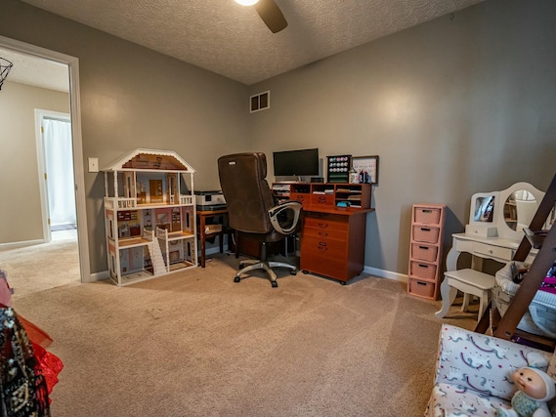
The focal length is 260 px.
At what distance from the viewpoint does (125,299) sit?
2213 millimetres

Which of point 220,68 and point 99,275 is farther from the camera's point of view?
point 220,68

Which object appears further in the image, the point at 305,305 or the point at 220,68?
the point at 220,68

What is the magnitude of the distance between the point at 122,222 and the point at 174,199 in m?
0.58

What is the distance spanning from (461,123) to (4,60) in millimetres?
4830

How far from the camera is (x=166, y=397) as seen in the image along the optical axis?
48.2 inches

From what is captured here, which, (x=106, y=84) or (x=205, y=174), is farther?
(x=205, y=174)

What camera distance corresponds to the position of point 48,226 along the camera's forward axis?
162 inches

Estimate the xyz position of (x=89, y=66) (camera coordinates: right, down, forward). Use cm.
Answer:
(-180, -135, 247)

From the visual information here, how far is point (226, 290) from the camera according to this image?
241 centimetres

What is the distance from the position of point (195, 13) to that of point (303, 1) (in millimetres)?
911

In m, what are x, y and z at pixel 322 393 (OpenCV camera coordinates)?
(0.22, 0.89, 1.27)

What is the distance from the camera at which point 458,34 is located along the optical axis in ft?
7.38

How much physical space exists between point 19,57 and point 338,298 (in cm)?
423

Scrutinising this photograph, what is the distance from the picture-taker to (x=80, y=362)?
1439mm

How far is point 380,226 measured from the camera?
2.82 metres

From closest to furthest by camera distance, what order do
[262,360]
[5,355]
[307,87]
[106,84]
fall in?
[5,355] → [262,360] → [106,84] → [307,87]

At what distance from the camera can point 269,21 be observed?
1913mm

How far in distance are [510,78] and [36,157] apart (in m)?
5.81

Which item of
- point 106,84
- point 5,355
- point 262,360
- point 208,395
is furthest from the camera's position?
point 106,84

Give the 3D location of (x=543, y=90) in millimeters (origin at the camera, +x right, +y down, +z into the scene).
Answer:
(1941, -864, 1950)

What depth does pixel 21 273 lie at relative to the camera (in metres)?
2.78

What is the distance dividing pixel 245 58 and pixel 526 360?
3.37 meters
